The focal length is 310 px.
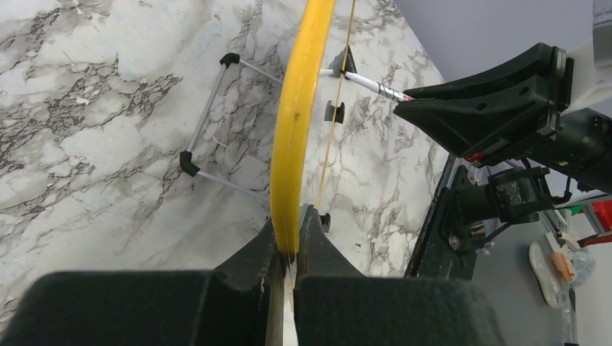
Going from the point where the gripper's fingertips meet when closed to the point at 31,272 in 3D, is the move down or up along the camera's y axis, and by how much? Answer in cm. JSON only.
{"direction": "down", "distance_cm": 4.6}

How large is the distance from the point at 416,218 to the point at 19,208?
473 mm

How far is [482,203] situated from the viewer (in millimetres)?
540

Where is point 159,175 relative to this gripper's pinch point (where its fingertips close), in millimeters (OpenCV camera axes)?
(-125, -20, 127)

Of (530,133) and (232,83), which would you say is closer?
(530,133)

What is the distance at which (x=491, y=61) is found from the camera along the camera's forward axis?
2.242ft

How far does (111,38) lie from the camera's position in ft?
0.927

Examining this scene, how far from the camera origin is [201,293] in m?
0.032

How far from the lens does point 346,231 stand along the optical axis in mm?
400

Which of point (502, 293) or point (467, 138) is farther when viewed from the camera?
point (502, 293)

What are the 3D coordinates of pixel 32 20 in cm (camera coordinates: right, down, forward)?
(-22.2, -12.5, 24.9)

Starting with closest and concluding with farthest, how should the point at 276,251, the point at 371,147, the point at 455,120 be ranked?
the point at 276,251 → the point at 455,120 → the point at 371,147

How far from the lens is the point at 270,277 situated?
2.81 inches

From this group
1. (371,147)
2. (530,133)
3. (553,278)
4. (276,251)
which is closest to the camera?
(276,251)

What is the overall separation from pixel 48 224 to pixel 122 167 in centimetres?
6.5

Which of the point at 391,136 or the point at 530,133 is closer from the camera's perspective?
the point at 530,133

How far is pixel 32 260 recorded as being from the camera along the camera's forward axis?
8.29 inches

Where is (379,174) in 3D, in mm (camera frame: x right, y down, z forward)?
(108, -3, 475)

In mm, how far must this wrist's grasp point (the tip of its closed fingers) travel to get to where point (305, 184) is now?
229

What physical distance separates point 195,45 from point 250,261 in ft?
1.049

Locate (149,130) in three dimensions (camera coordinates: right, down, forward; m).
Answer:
(-0.145, -0.042, 0.282)

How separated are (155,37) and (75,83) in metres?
0.092

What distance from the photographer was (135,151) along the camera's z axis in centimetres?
27.0

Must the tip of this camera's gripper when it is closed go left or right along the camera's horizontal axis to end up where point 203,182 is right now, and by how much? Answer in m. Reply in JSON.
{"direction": "left", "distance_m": 0.094}

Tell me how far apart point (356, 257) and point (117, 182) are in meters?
0.278

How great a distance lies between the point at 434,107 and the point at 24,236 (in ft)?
1.094

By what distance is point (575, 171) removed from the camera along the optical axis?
0.867ft
